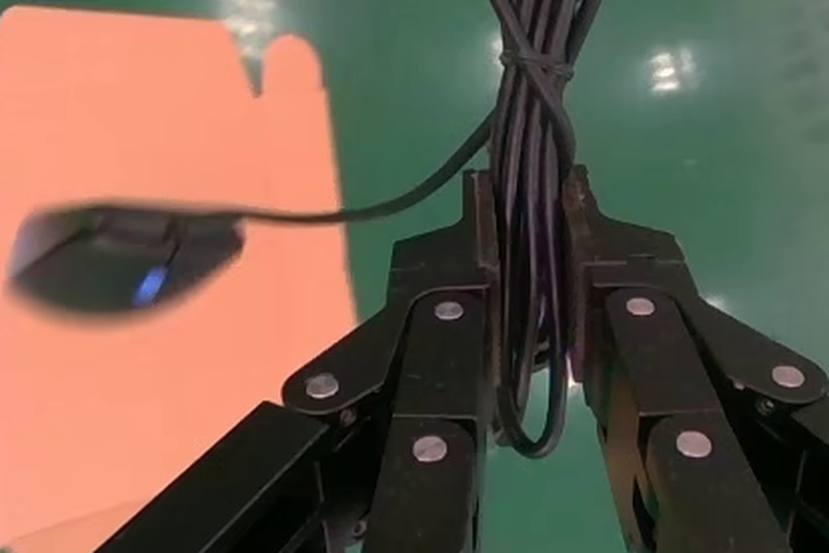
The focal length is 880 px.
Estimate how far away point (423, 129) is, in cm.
73.0
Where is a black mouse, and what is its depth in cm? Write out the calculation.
Position in the image: (109, 259)
Edges: (11, 259), (233, 259)
Apparent size = 233 - 11 = 222 px
True size ≈ 12.0 cm
Depth = focal length × true size / apparent size = 880 × 12.0 / 222 = 47.6 cm
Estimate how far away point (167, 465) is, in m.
0.474
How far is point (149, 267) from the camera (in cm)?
48.2
